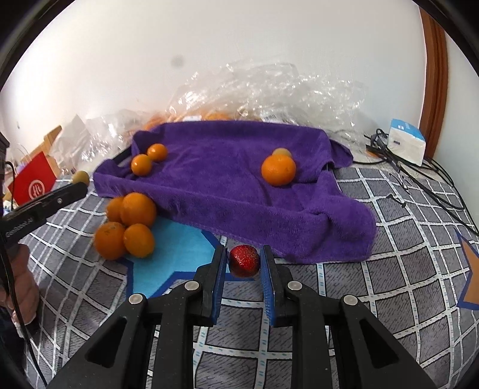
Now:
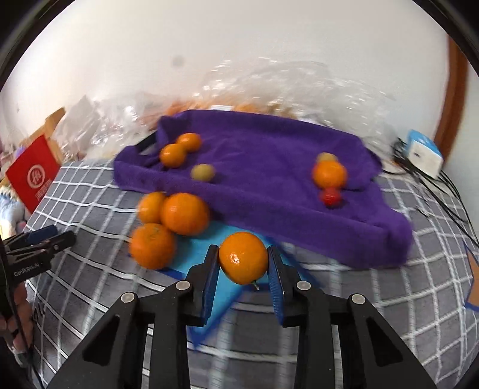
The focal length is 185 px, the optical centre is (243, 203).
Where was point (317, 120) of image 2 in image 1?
[282, 119]
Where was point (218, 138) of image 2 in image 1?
[185, 146]
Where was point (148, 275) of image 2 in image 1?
[107, 263]
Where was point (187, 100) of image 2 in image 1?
[165, 114]
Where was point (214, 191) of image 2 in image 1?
[157, 191]
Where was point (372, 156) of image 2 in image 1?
[335, 146]
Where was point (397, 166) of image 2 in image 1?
[373, 156]
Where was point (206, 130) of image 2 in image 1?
[177, 140]
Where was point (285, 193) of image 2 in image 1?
[231, 190]
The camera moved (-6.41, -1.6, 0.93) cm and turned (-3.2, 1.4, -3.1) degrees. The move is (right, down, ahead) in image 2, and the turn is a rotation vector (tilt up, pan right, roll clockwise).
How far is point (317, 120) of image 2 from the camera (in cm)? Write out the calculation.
In image 1: (282, 119)
Lens distortion: too large to triangulate
Depth ≈ 29.3 cm
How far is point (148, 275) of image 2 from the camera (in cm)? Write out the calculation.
In image 1: (107, 263)
Lens distortion: too large to triangulate
Depth ≈ 13.6 cm
